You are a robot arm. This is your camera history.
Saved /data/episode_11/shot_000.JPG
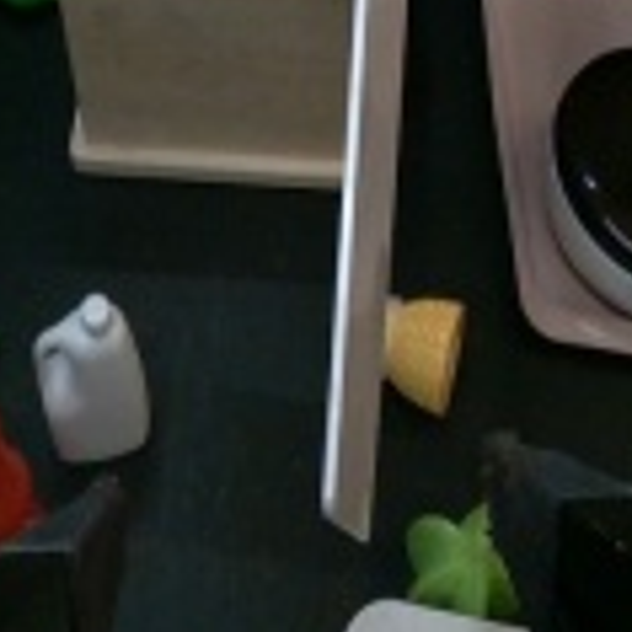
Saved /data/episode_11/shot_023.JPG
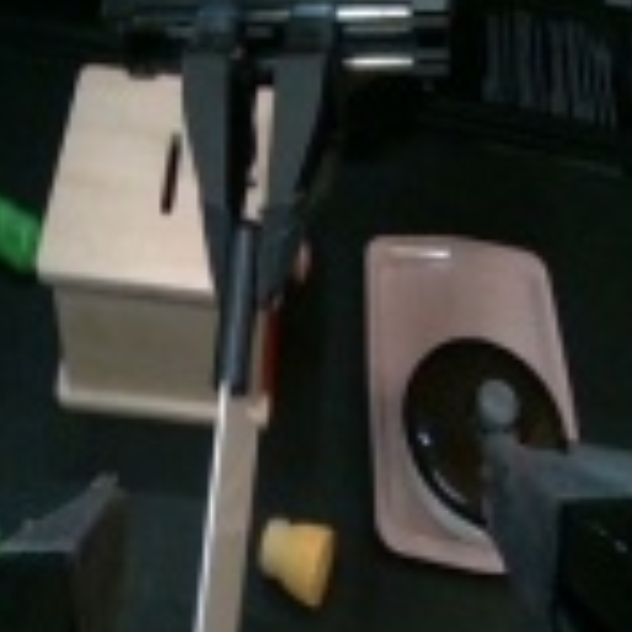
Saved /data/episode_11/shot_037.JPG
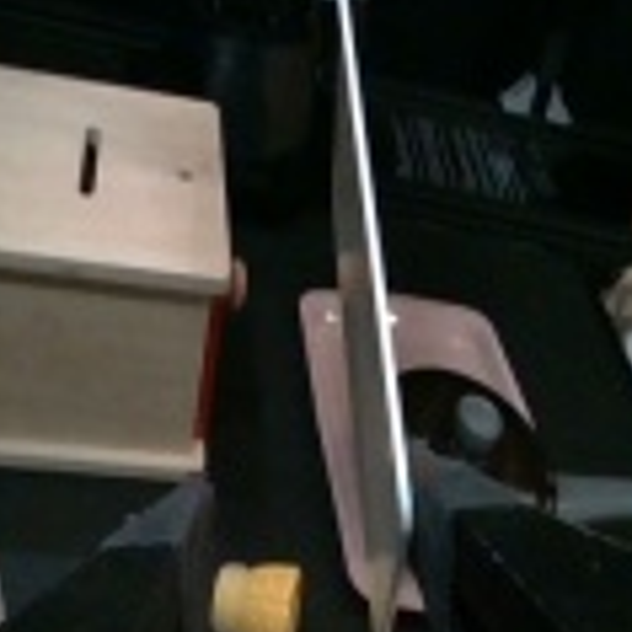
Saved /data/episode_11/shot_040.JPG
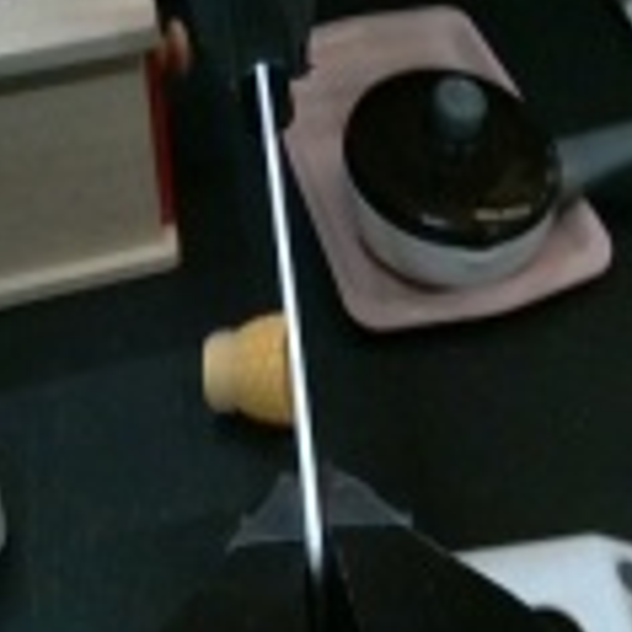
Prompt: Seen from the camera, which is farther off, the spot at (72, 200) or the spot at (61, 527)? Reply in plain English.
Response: The spot at (72, 200) is deeper.

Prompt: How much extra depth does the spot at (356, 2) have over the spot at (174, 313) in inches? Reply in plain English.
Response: Approximately 6.5 in.

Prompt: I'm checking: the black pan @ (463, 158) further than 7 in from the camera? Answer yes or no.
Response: Yes

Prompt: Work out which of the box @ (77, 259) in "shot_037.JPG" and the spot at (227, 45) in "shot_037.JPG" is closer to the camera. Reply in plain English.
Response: The box @ (77, 259) in "shot_037.JPG", by the look of it.

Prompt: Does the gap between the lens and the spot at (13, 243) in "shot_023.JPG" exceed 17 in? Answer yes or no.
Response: Yes

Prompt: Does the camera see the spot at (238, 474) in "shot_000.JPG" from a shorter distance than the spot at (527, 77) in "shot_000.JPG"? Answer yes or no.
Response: Yes

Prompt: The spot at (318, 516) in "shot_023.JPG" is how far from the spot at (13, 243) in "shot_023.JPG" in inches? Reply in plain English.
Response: ~10.2 in

